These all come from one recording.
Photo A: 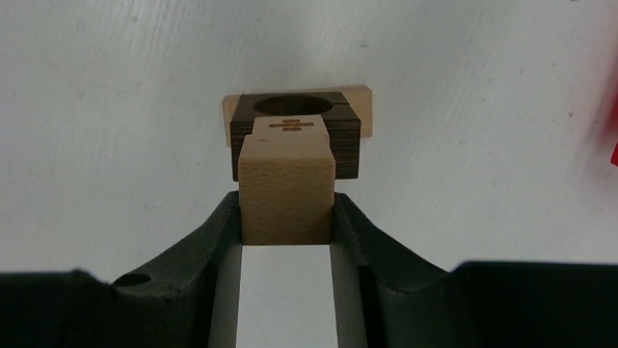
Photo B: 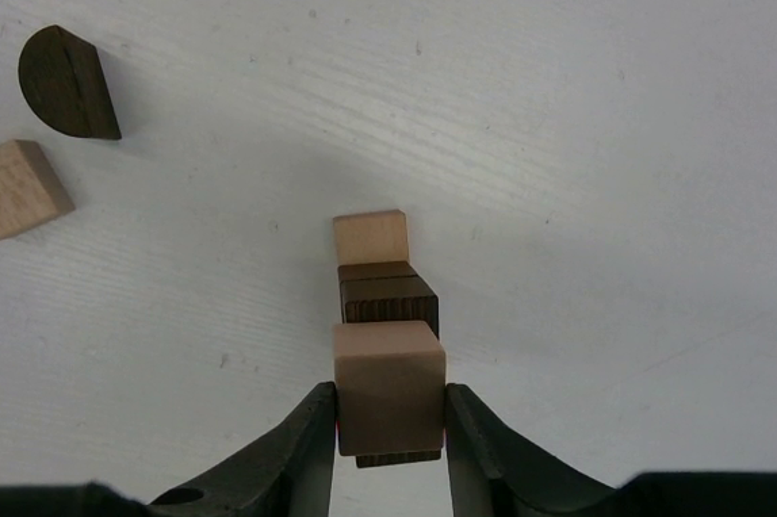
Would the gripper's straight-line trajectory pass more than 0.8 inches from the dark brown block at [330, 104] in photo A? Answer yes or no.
Yes
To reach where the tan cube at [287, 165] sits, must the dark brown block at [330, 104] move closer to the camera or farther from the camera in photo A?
Closer
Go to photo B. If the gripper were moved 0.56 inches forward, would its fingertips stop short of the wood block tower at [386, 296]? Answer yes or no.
Yes
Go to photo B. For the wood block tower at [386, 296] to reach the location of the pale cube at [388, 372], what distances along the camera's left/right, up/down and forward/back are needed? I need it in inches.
0.1 inches right, 0.8 inches down and 1.2 inches back
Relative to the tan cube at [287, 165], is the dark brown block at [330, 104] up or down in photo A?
Up
